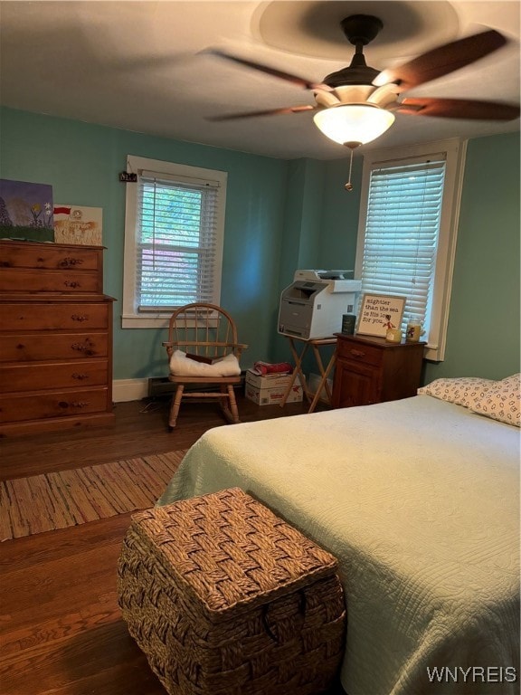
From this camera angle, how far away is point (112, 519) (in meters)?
2.47

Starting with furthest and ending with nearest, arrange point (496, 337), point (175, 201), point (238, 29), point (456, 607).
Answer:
point (175, 201) → point (496, 337) → point (238, 29) → point (456, 607)

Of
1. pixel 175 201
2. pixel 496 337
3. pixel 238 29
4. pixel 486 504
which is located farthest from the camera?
pixel 175 201

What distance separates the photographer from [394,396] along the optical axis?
11.7 feet

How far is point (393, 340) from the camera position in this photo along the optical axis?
359cm

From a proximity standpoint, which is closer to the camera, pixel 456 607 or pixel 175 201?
pixel 456 607

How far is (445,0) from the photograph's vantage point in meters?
1.70

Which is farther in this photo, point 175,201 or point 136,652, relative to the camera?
point 175,201

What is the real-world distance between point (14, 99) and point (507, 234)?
10.9ft

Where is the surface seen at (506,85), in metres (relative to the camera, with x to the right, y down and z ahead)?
(1.19, -1.27, 2.45)

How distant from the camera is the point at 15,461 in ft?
9.93

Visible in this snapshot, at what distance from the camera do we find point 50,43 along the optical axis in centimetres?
230

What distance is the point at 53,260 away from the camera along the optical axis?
137 inches

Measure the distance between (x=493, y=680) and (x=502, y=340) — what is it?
8.13 feet

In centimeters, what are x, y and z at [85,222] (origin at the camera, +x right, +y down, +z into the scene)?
(-136, -97, 391)

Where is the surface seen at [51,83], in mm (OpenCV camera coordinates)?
(-1202, -1514, 2895)

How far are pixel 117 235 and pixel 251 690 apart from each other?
3.49 meters

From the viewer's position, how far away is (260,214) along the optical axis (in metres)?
4.73

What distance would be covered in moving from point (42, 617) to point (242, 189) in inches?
146

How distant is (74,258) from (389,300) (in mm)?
2304

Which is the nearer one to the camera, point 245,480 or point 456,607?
point 456,607

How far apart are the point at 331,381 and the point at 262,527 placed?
309cm

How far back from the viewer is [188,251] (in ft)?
14.5
